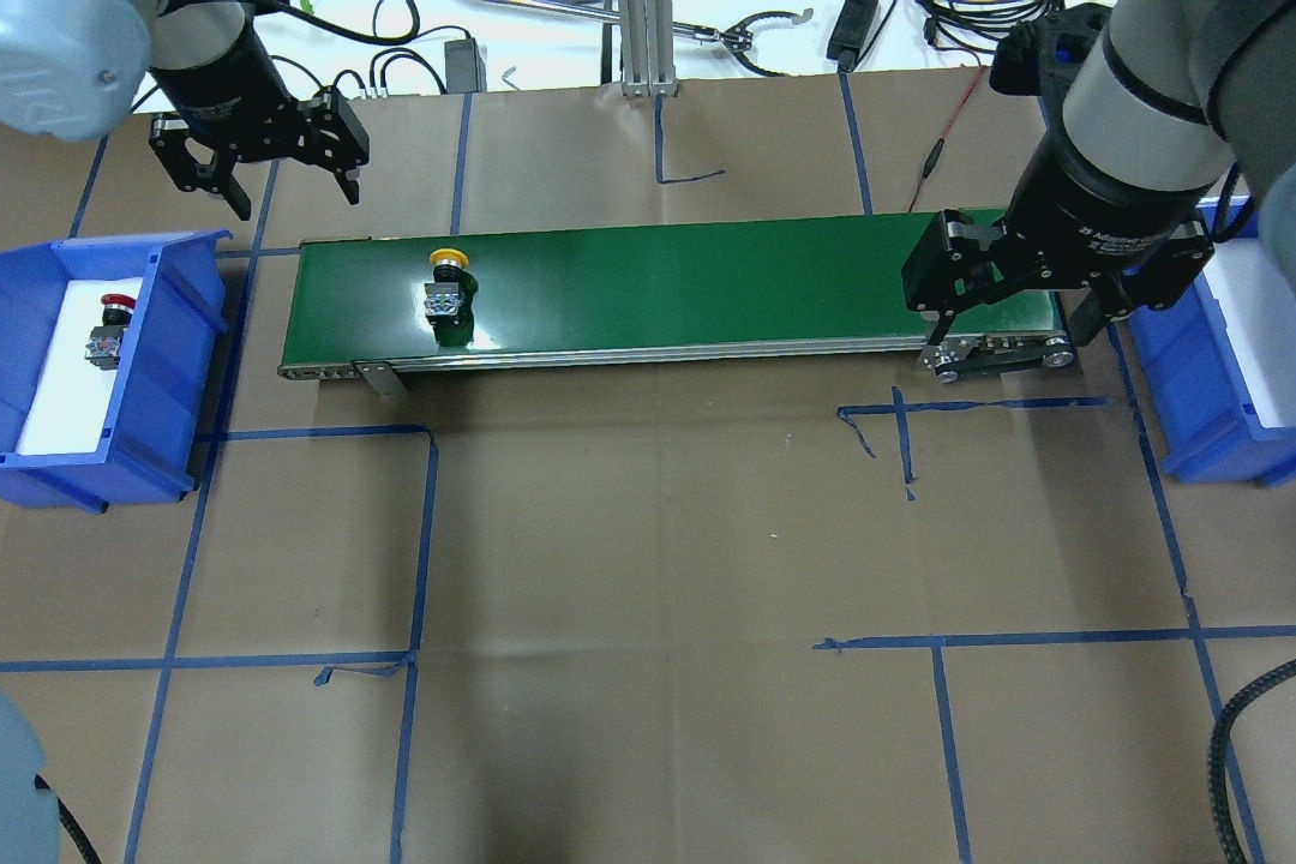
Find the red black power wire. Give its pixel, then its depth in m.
(933, 159), 1.003 m
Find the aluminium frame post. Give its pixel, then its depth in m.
(647, 29), 0.978 m
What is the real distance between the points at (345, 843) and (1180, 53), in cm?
79.9
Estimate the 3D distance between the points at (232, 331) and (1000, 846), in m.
0.93
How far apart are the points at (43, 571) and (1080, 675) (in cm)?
101.7
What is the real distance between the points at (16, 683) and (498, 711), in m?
0.47
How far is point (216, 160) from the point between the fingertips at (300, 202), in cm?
8.1
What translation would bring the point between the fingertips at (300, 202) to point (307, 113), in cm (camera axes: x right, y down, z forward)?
4.1, -4.2, -8.7
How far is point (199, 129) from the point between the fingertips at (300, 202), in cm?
12.4
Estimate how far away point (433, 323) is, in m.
0.86
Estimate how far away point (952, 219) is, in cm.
44.4
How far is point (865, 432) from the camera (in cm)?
86.6
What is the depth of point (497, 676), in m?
0.79
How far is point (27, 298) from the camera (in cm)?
89.8
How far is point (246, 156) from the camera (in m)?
0.64
